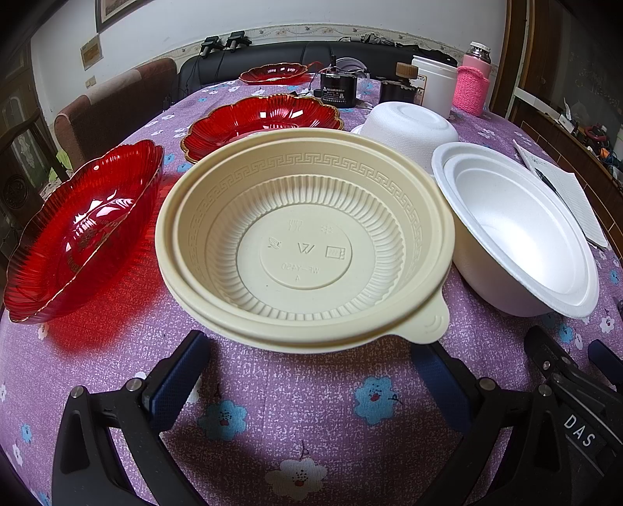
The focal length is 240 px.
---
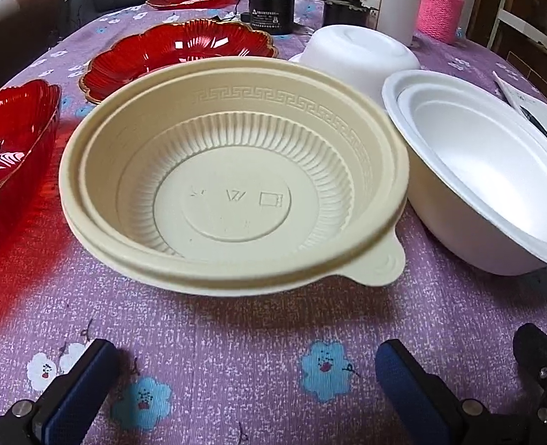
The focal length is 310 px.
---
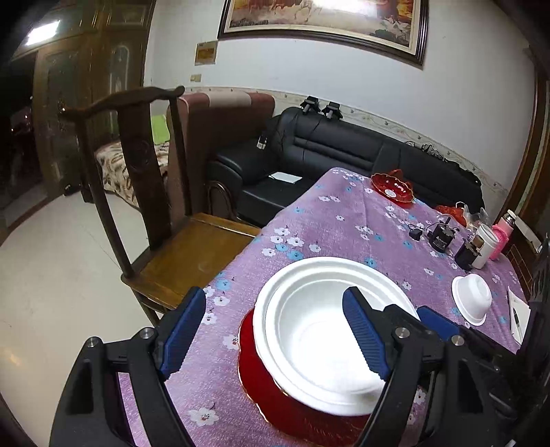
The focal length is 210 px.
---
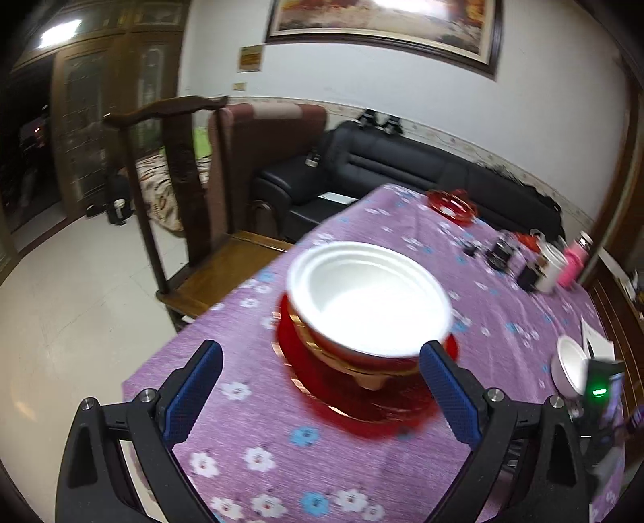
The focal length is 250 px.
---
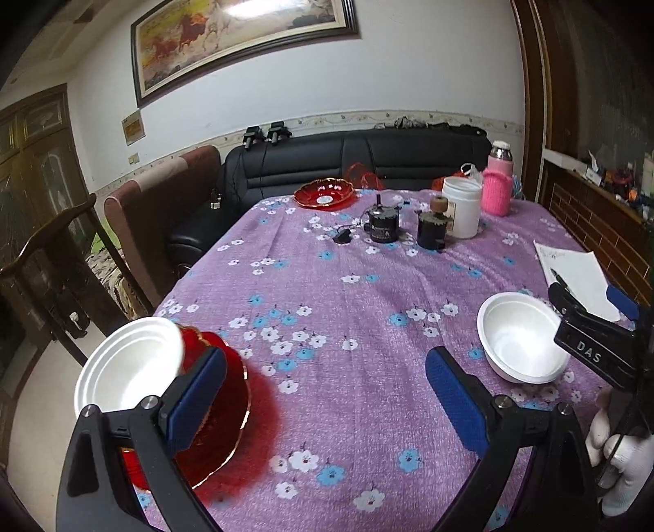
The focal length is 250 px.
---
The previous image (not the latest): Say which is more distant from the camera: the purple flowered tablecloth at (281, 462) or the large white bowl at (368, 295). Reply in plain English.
The farther one is the large white bowl.
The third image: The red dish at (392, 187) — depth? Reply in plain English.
Close to 0.653 m.
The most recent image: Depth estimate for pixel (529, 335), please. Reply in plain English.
The camera is 0.241 m from pixel (529, 335).
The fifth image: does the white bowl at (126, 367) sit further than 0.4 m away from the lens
no
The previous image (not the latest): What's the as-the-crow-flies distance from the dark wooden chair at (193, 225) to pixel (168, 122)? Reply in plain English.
Just about 0.320 m.
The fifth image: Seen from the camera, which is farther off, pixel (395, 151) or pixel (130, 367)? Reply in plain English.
Pixel (395, 151), I'd say.
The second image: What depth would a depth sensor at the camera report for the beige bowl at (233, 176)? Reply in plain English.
0.163 m or so.
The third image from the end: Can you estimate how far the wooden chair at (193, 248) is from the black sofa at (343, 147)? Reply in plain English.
It comes to 1.235 m.
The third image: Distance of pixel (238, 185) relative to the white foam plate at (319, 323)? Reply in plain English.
Close to 1.163 m.
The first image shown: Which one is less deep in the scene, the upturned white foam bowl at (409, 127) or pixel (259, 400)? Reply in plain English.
Looks like pixel (259, 400).
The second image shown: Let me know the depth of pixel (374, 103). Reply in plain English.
Roughly 0.133 m.
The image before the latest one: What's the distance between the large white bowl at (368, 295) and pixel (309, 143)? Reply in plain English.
It's about 1.662 m.
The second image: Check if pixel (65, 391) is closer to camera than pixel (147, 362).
yes
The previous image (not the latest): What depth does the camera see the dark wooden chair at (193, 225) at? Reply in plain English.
Looks like 0.667 m.
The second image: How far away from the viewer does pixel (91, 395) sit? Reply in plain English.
Around 0.074 m.
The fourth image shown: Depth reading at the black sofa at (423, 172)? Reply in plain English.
1.394 m, roughly.
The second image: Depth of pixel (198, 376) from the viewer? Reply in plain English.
Roughly 0.100 m.
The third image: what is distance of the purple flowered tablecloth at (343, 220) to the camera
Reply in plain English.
About 0.442 m.
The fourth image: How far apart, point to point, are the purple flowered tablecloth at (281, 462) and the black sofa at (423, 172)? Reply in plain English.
Roughly 1.615 m in a straight line.
